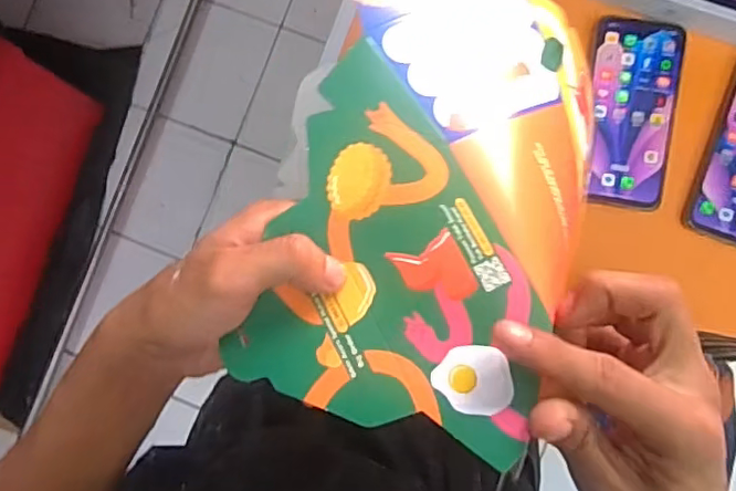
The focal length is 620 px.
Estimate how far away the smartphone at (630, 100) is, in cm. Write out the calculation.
Opposite edges: (643, 20), (616, 204)
Actual size across the line of sight ≈ 16.6 cm
Size in the image = √((643 − 616)² + (204 − 20)²) = 186 px
Distance = focal length × actual size ÷ size in the image = 620 × 16.6 ÷ 186 = 55.3 cm
